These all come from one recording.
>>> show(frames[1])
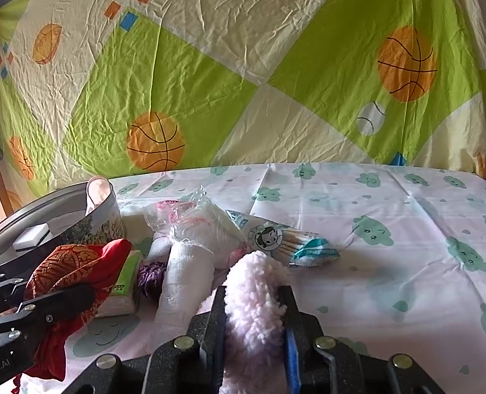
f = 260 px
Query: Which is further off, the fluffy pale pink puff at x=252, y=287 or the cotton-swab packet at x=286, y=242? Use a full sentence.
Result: As for the fluffy pale pink puff at x=252, y=287 and the cotton-swab packet at x=286, y=242, the farther away is the cotton-swab packet.
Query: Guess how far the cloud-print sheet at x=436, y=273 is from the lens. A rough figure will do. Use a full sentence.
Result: In camera coordinates, the cloud-print sheet at x=436, y=273 has a depth of 0.18 m.
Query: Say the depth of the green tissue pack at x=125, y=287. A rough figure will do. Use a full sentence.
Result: The depth of the green tissue pack at x=125, y=287 is 0.19 m.
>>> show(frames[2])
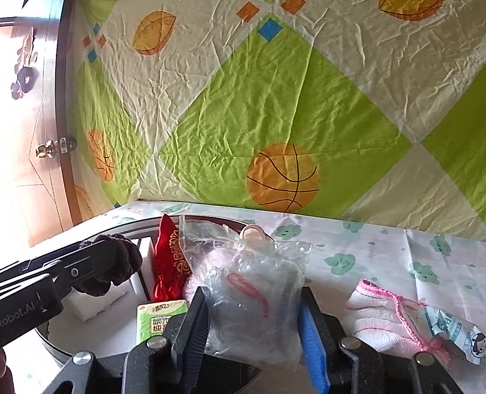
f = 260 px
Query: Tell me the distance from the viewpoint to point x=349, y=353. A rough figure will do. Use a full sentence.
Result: Point x=349, y=353 appears at a camera distance of 0.06 m.
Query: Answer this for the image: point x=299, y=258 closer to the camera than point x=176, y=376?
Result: No
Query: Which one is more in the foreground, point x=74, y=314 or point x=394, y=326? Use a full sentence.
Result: Between point x=74, y=314 and point x=394, y=326, the one closer to the camera is point x=394, y=326.
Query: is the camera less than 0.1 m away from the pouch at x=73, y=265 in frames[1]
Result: No
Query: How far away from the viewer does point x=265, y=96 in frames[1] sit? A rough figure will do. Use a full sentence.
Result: The distance from the camera to point x=265, y=96 in frames[1] comes out to 0.47 m.
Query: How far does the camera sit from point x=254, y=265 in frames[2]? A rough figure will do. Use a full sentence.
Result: The estimated depth of point x=254, y=265 in frames[2] from the camera is 0.11 m.
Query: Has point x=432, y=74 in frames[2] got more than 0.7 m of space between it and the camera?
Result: No
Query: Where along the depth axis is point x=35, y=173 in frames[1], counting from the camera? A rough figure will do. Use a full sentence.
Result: The z-distance from the camera to point x=35, y=173 in frames[1] is 0.65 m.
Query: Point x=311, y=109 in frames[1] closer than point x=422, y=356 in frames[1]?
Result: No
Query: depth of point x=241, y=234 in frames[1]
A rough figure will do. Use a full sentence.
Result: The camera depth at point x=241, y=234 in frames[1] is 0.21 m.
